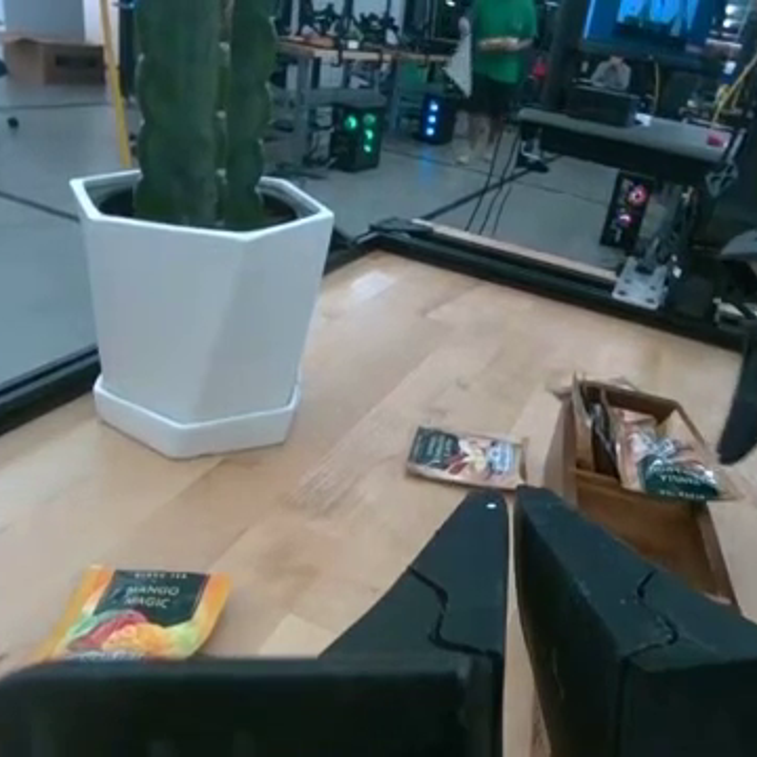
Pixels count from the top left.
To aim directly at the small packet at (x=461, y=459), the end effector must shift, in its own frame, down.
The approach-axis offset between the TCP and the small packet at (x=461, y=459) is 305 millimetres.
